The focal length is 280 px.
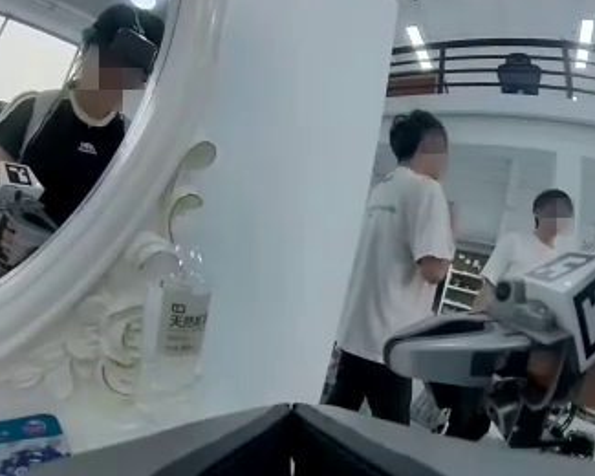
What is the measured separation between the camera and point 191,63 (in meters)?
0.267

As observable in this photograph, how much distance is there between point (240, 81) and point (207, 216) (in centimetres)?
20.8

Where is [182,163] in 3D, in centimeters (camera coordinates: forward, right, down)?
(28.2, -12.3, -8.1)

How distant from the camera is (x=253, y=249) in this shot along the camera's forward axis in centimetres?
46.9

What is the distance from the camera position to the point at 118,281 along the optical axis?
248mm

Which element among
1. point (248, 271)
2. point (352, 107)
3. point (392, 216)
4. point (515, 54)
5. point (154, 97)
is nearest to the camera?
point (154, 97)

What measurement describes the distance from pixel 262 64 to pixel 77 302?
0.417 meters

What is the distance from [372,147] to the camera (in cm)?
82.1

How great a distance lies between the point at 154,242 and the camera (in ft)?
0.893

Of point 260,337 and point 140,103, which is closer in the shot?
point 140,103

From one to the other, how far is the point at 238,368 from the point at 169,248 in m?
0.304

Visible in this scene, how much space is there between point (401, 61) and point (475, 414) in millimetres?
3862

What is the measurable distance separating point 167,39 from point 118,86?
78 mm

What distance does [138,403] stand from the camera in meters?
0.238

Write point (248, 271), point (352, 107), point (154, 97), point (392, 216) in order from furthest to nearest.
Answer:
1. point (392, 216)
2. point (352, 107)
3. point (248, 271)
4. point (154, 97)

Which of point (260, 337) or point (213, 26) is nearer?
point (213, 26)

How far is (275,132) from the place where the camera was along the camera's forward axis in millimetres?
464

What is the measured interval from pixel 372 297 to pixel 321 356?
0.262m

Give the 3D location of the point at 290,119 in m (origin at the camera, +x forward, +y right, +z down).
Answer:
(0.488, -0.013, -0.214)

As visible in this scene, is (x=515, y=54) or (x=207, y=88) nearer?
(x=207, y=88)

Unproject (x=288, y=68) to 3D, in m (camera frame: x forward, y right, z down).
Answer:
(0.460, -0.015, -0.302)

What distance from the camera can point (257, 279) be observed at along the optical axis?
0.487m

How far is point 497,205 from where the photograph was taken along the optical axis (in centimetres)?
287.4
